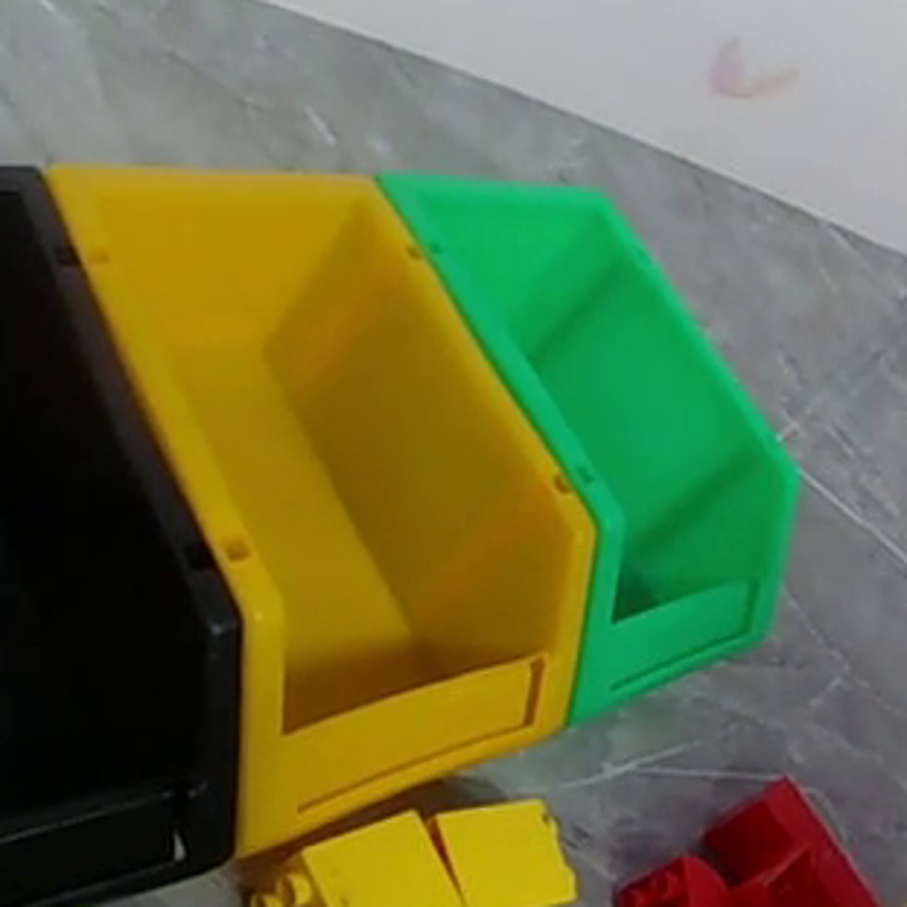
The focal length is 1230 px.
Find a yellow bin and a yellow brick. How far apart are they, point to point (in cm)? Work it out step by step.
Yellow bin: pixel (401, 535), depth: about 39.0 cm
Yellow brick: pixel (351, 896), depth: about 28.9 cm
Offset across the image: about 8.3 cm
Depth offset = 39.0 - 28.9 = 10.1 cm
Straight-line distance = sqrt(offset across the image^2 + depth offset^2) = sqrt(8.3^2 + 10.1^2) = 13.1 cm
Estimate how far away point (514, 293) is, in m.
0.49
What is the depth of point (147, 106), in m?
0.49
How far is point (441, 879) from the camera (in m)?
0.30
